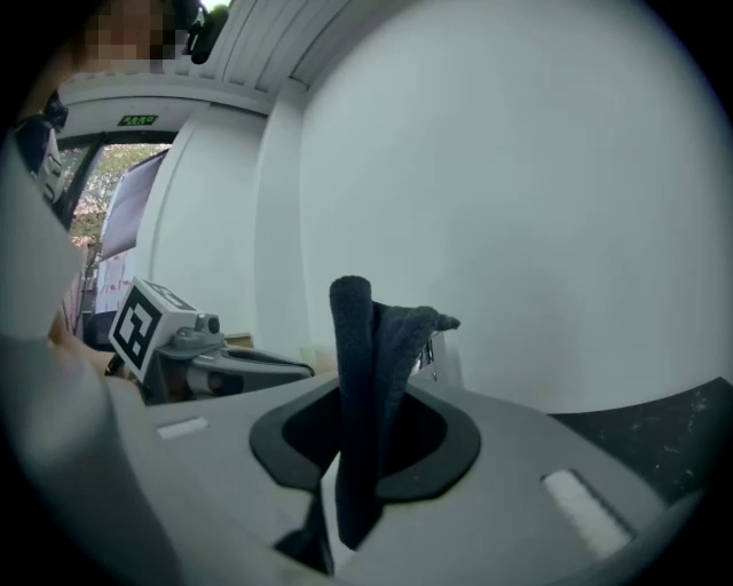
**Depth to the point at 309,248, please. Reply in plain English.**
0.661 metres or so.

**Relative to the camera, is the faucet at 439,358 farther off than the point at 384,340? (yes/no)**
Yes.

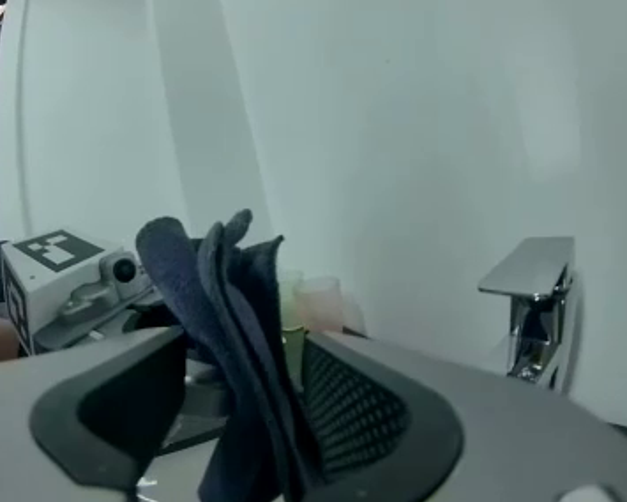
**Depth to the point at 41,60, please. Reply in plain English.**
0.467 metres or so.

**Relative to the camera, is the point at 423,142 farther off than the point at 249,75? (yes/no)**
No.

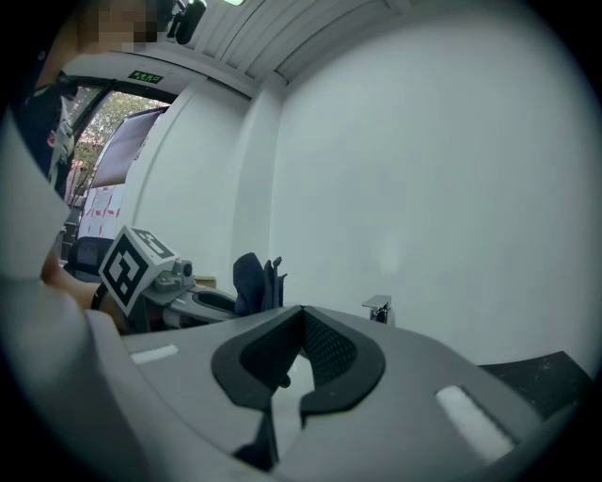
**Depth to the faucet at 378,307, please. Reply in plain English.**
0.240 metres or so.

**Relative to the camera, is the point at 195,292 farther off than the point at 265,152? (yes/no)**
No.

